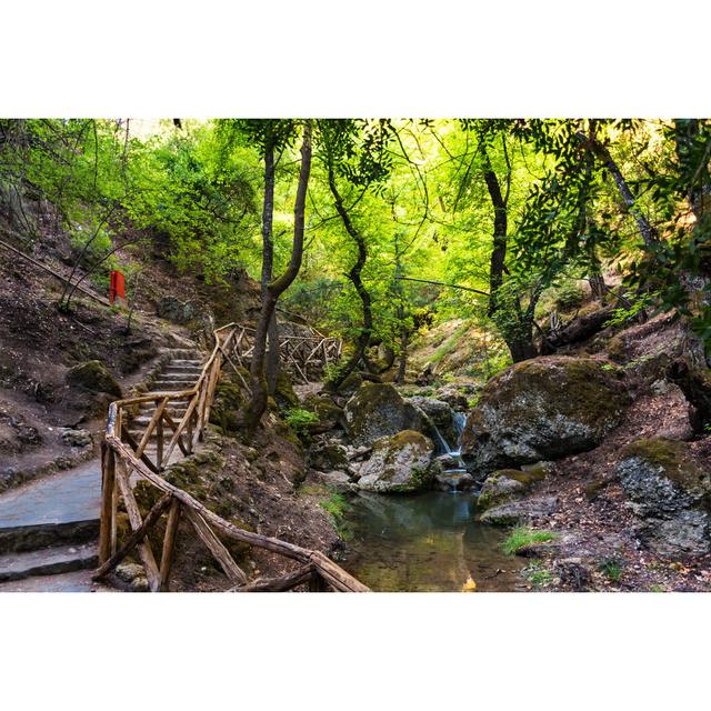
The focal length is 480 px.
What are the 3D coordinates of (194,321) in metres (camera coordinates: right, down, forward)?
(-3.89, -0.82, 11.60)

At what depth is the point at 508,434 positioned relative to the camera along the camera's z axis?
6.84 m

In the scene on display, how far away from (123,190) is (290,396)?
14.6ft

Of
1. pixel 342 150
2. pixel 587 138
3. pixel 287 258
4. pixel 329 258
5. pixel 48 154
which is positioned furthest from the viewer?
pixel 329 258

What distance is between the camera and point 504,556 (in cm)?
487

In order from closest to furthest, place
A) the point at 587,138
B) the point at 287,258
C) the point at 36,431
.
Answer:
the point at 587,138
the point at 36,431
the point at 287,258

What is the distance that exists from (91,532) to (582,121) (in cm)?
457

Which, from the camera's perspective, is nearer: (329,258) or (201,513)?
(201,513)

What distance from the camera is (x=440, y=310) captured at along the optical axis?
9344 millimetres

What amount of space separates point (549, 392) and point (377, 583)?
3.64 meters

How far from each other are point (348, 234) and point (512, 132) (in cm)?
661

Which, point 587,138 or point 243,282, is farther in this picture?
point 243,282

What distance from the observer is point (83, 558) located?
3.17 meters

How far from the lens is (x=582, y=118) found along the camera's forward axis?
3.33 metres

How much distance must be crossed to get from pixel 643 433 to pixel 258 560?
4.74 meters

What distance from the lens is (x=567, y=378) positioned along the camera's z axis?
657 centimetres

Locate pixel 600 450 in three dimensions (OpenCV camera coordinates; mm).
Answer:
(3119, 1209, 6102)

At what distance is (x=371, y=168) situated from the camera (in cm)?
397

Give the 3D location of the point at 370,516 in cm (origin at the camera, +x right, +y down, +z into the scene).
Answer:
(21, 222, 662)

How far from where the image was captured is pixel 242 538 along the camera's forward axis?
7.98 ft

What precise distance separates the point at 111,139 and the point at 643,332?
8.59 meters

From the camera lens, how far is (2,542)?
10.6ft

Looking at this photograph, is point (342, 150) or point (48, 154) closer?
point (342, 150)
